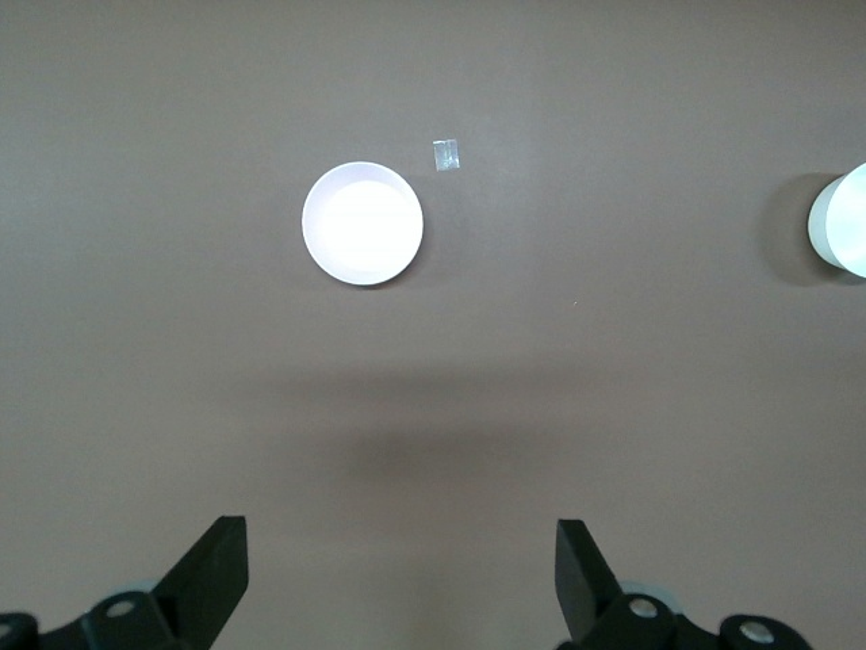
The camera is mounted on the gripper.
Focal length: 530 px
distance from camera to the white bowl at (361,222), in inches? Answer: 21.7 in
Would a 3 in slot accommodate the white bowl at (361,222) widthwise? Answer yes or no. Answer: no
